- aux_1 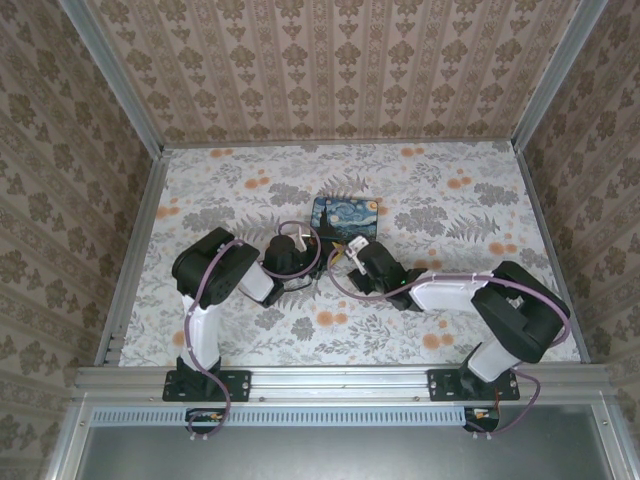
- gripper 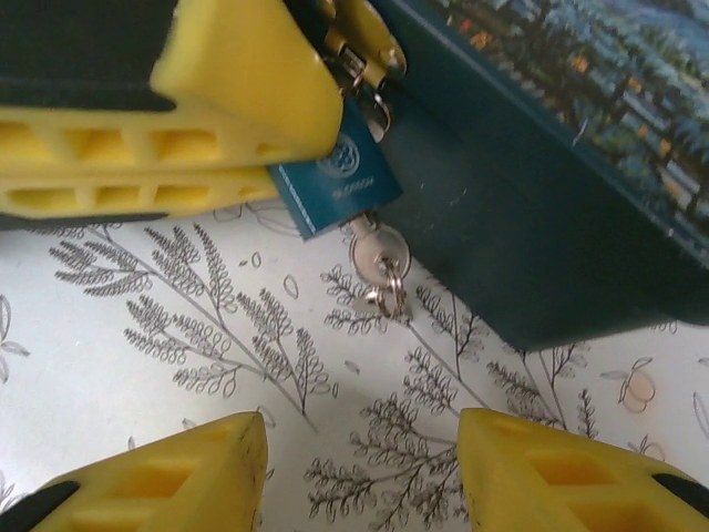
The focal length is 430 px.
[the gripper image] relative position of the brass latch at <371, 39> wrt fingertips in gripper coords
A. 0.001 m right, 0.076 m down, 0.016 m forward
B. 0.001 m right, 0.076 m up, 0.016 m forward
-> B.
